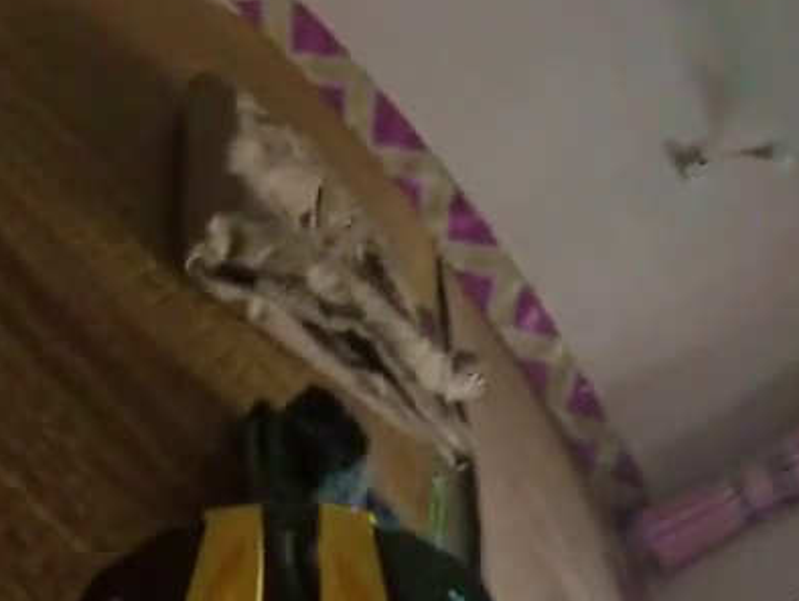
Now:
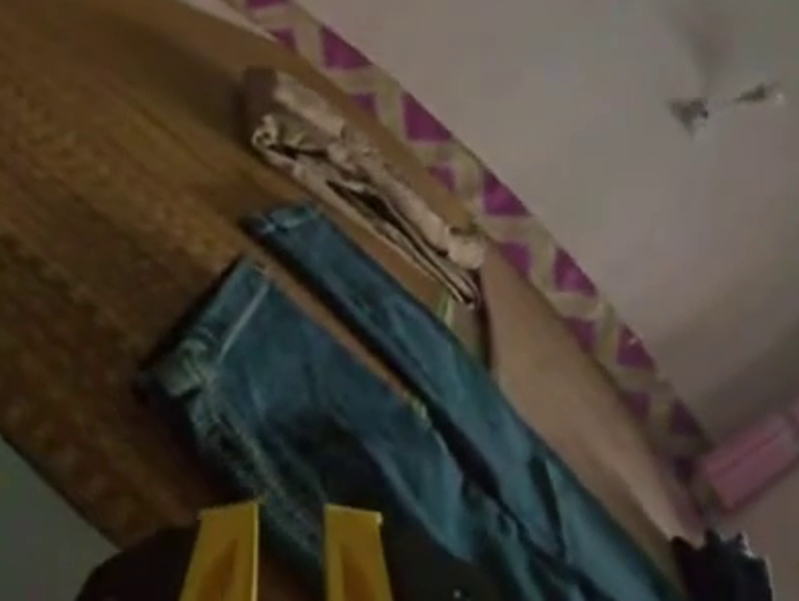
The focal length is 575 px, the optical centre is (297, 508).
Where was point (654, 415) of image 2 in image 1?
[598, 465]
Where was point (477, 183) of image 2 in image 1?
[445, 203]
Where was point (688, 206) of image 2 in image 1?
[668, 257]
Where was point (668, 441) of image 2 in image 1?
[608, 491]
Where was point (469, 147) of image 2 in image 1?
[443, 163]
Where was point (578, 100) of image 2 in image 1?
[571, 128]
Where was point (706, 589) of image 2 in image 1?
out of view
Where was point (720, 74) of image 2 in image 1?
[726, 123]
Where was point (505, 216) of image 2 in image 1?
[471, 243]
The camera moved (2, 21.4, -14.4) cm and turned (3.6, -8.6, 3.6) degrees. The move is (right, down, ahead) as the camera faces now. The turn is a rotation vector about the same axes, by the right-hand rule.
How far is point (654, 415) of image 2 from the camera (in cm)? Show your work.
In image 1: (598, 465)
Lens distortion: too large to triangulate
Depth ≈ 178.0 cm
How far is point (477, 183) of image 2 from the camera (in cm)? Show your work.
In image 1: (445, 203)
Lens distortion: too large to triangulate
Depth ≈ 155.2 cm
